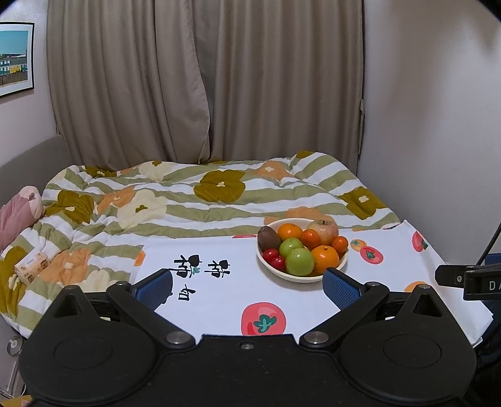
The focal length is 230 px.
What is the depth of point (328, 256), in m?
0.42
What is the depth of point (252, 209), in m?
1.00
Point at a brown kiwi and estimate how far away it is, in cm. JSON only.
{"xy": [268, 239], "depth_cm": 47.8}
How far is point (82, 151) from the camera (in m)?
1.36
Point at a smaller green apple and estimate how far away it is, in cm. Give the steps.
Pixel: (290, 246)
Edge pixels: (279, 252), (300, 240)
Size in the image = √((300 − 279)² + (252 − 240)²) = 24 px
Physical size ≈ 4.8 cm
Depth = focal length × physical size ÷ size in the image = 230 × 4.8 ÷ 24 = 46.0 cm
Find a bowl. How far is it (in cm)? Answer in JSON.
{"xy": [299, 278], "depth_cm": 40.4}
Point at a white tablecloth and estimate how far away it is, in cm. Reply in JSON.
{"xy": [219, 301], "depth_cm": 40.7}
